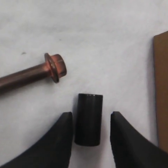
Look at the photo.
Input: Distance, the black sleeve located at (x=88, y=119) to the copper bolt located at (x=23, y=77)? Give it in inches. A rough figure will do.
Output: 2 inches
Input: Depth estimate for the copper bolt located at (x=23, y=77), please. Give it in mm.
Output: 107 millimeters
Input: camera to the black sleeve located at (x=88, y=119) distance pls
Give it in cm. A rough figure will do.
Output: 12 centimeters
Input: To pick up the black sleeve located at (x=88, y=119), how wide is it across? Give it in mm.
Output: 18 millimeters
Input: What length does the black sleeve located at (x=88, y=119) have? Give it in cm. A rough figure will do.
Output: 3 centimeters
